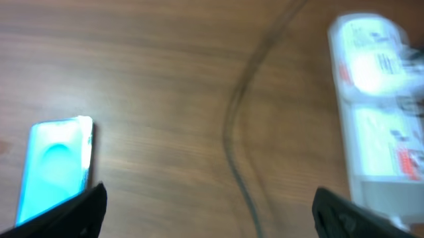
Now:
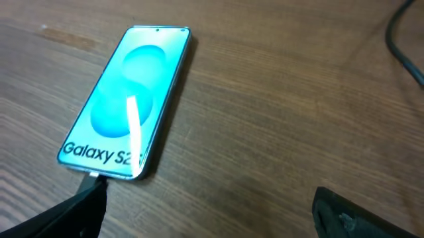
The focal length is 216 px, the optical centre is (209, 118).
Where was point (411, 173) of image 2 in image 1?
[246, 213]
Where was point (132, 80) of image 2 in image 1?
[50, 182]
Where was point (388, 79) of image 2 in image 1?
[239, 139]
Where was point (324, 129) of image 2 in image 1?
[196, 192]
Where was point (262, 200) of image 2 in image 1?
out of view
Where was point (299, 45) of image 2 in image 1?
[178, 117]
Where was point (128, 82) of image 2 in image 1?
[47, 185]
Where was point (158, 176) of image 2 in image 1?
out of view
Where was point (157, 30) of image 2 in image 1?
[58, 124]
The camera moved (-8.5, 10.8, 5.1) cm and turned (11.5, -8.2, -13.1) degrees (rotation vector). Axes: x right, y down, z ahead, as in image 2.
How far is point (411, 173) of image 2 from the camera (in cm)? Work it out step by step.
Same point in image 1: (246, 213)
Lens distortion: small
Corrected for the turn = (246, 213) rotated by (-11.5, 8.2, 13.1) degrees = (254, 286)
Disparity in x = 254 - 411 = -157 px
Pixels from centre = 254 - 209 = 45 px
Depth = (focal length × move right - pixels from centre × move ahead) / disparity = (216 × (-8.5) - 45 × 5.1) / (-157) = (-1836 - 229.5) / (-157) = -2065.5 / (-157) = 13.2 cm
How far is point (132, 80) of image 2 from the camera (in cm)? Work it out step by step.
Same point in image 1: (50, 182)
Lens distortion: small
Corrected for the turn = (50, 182) rotated by (-11.5, 8.2, 13.1) degrees = (71, 189)
Disparity in y = 189 - 80 = 109 px
Pixels from centre = 189 - 118 = 71 px
Depth = (focal length × move down - pixels from centre × move ahead) / disparity = (216 × 10.8 - 71 × 5.1) / 109 = (2332.8 - 362.1) / 109 = 1970.7 / 109 = 18.1 cm
